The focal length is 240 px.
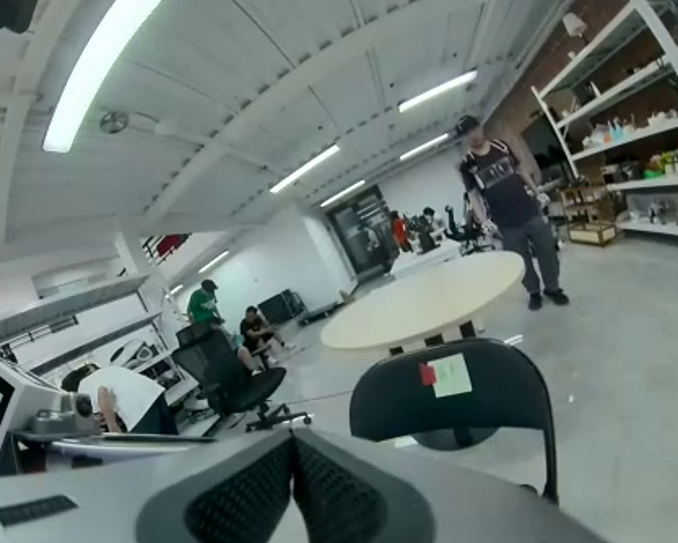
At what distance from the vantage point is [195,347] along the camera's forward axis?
176.0 centimetres

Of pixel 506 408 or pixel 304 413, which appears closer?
pixel 506 408

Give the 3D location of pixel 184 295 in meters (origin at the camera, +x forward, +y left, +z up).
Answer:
(5.615, 4.048, -0.538)

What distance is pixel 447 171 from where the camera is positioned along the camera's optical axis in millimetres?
6684

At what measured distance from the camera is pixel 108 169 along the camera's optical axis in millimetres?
1825

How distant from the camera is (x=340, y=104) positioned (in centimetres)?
326.7

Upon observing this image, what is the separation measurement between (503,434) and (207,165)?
3.53 m

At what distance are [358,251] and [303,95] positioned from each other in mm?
4452

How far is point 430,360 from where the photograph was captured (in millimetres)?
495

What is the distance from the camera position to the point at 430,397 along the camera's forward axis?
47.6 cm

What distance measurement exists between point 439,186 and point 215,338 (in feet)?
22.48

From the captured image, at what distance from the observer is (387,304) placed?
124.9 cm

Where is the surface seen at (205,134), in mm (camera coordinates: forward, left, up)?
(2394, 1445, 1623)

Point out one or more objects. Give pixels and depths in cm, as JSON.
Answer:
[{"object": "backrest", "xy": [457, 389], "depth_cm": 45.1}]

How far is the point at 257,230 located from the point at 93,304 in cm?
425.4

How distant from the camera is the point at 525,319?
73.29 inches

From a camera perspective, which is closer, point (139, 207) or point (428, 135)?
point (139, 207)

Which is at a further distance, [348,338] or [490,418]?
[348,338]
